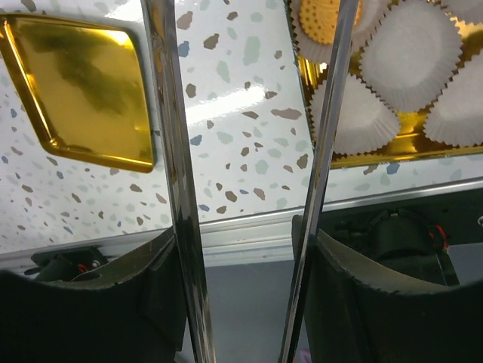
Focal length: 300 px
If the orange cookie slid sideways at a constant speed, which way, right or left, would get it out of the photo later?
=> left
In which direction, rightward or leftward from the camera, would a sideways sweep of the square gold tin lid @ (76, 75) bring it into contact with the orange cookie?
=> rightward
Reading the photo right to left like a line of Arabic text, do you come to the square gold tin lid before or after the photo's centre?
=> after
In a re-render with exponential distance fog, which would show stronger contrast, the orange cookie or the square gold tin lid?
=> the orange cookie
